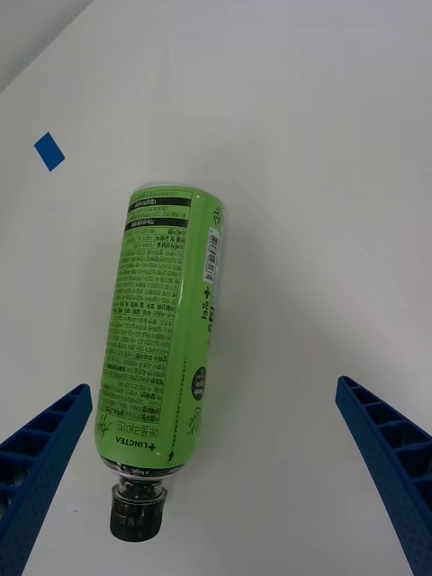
<question>Is the bottle located at (x=166, y=333) less than 31 cm out from the lens? True or false?</question>
<answer>true</answer>
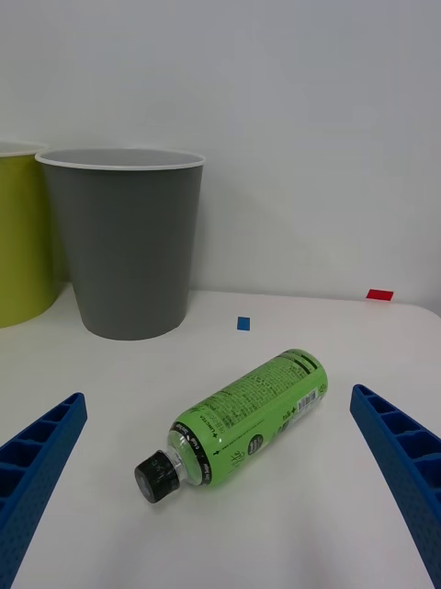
<question>Is the surface at (x=258, y=16) less than 110 cm out from the lens? True or false?</question>
<answer>true</answer>
